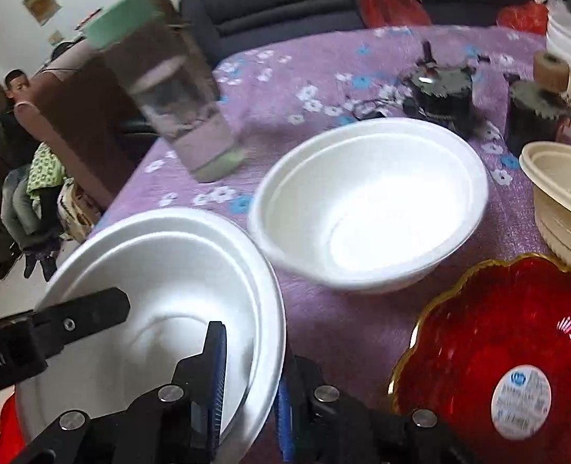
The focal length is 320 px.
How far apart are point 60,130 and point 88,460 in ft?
4.17

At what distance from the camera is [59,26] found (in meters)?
1.50

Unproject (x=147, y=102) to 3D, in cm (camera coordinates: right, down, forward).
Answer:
(-12.3, -12.1, 26.1)

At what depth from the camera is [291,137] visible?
335 millimetres

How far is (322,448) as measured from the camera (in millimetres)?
65

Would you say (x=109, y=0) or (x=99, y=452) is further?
(x=109, y=0)

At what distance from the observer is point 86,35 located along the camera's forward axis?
0.20m

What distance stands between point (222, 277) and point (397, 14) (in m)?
0.80

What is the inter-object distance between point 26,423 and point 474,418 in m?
0.23

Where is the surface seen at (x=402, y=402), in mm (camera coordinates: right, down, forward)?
(63, 86, 143)

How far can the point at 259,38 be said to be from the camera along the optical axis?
118.5cm

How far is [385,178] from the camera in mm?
236

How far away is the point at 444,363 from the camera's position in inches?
6.20

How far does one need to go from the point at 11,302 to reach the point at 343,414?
265.6 centimetres

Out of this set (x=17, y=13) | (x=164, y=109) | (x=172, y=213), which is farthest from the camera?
(x=17, y=13)

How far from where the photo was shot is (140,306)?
0.15m

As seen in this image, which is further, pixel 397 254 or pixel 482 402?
pixel 397 254

